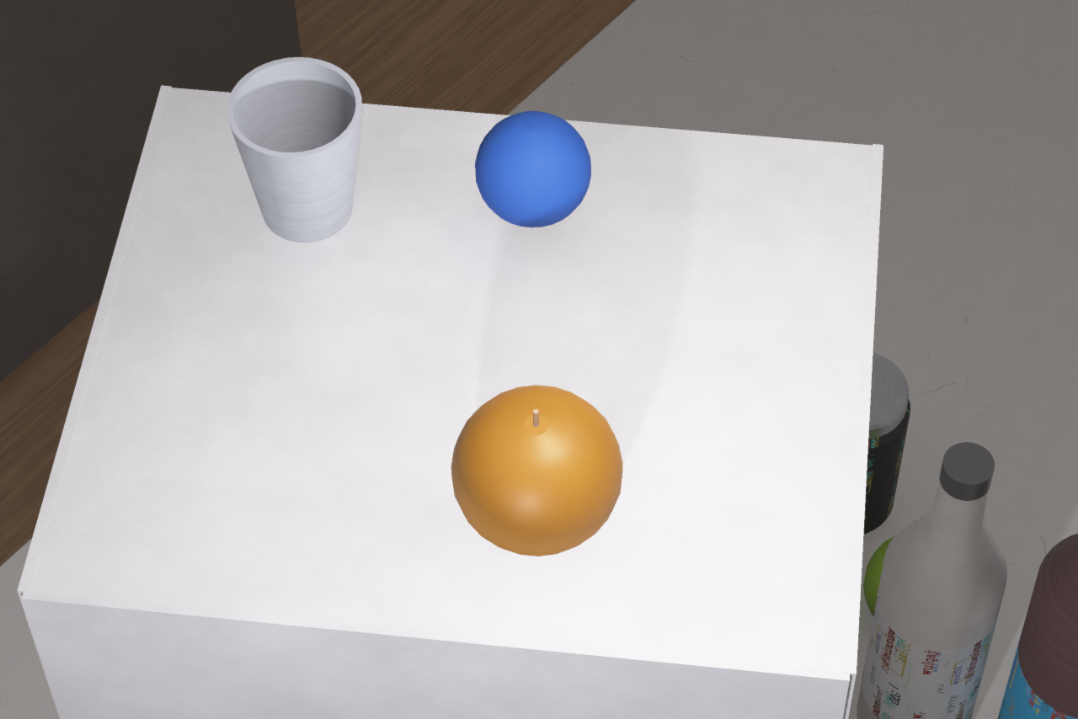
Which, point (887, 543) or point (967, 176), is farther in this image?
point (967, 176)

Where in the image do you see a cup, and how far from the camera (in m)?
[297,123], 1.265 m

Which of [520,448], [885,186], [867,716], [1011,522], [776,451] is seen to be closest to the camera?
[520,448]

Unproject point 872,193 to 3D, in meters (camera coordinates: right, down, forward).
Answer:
(0.169, -0.084, 1.282)

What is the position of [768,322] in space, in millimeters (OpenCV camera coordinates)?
(112, -18, 1234)

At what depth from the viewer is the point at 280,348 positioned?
4.026 ft

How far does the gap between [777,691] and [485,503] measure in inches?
6.15

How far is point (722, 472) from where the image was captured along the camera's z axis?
1.181 meters

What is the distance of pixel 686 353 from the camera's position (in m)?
1.223

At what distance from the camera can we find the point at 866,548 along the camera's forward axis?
1.793 metres

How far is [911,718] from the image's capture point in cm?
164.1

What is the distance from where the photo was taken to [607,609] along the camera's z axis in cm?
113.7

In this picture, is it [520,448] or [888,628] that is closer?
[520,448]

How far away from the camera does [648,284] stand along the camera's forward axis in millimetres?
1248

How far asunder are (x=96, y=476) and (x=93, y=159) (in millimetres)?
1681

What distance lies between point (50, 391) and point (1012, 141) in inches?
51.15

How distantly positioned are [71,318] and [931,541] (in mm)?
1633

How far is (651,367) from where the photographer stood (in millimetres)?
1218
